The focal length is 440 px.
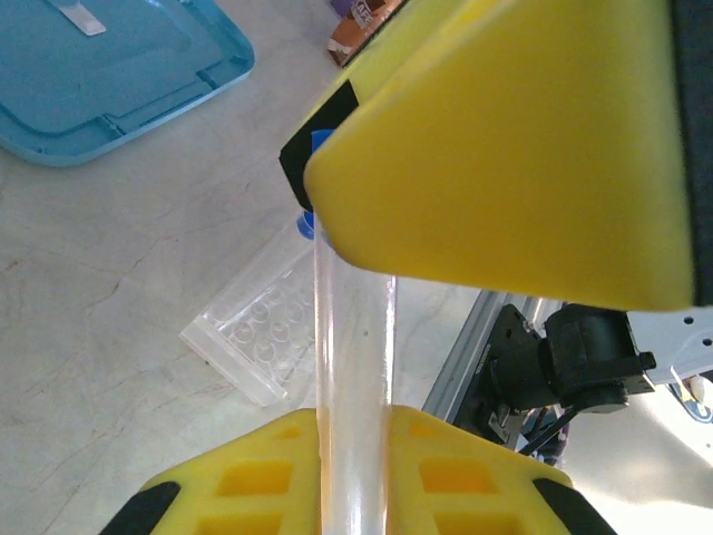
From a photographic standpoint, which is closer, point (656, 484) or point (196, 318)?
point (196, 318)

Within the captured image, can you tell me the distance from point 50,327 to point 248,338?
0.12 metres

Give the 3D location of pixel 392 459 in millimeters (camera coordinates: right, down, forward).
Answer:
(7, 31, 70)

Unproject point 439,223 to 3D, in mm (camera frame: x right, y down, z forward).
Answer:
(10, -5, 47)

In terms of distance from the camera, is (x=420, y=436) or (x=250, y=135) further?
(x=250, y=135)

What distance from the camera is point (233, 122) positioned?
1.276ft

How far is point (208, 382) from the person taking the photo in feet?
0.94

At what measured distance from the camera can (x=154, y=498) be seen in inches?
2.31

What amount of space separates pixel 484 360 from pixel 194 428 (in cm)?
29.0

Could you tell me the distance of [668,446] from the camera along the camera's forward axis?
636 millimetres

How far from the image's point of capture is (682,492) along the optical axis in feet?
1.99

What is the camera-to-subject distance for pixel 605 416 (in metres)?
0.57

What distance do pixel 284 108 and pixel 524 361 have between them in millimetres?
338

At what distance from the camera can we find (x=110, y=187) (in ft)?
0.98

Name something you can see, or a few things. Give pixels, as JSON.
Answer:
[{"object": "slim clear test tube", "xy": [354, 357]}]

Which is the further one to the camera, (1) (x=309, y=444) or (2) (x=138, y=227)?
(2) (x=138, y=227)

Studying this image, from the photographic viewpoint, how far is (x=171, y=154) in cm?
33.8

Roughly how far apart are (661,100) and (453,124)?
1.6cm
